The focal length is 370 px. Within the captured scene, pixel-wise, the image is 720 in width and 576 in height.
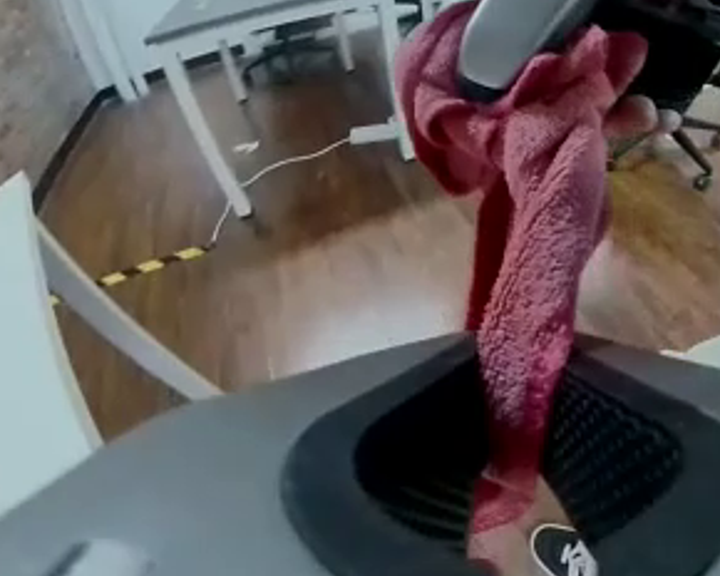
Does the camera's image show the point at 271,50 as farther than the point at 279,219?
Yes

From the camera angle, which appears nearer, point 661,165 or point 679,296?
point 679,296

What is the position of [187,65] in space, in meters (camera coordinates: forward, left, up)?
(2.830, 1.549, 1.659)

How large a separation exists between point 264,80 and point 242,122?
549 millimetres

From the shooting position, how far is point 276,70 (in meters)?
2.46

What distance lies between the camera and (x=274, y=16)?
1.00 meters

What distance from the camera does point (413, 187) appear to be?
4.768 feet

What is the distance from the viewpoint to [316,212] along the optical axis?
1504mm

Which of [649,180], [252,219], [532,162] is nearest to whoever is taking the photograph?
[532,162]

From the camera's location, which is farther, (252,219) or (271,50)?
(271,50)

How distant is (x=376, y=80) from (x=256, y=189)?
1037mm

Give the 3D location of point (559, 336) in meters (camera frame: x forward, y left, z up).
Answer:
(0.091, -0.049, -0.015)

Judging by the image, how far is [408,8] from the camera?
7.743 feet

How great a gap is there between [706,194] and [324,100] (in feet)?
6.63

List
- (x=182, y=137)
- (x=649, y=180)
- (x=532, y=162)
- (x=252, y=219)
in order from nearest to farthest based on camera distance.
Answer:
(x=532, y=162)
(x=649, y=180)
(x=252, y=219)
(x=182, y=137)

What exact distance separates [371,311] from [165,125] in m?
1.98

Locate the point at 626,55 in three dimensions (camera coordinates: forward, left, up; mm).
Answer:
(83, -83, 71)

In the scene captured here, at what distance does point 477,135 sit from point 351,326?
1.10 meters

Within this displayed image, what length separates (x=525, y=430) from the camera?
0.335ft

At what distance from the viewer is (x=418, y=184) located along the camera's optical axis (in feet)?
4.78

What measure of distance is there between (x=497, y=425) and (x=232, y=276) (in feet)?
4.59

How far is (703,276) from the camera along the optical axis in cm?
87.5

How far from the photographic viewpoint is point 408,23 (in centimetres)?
239.9
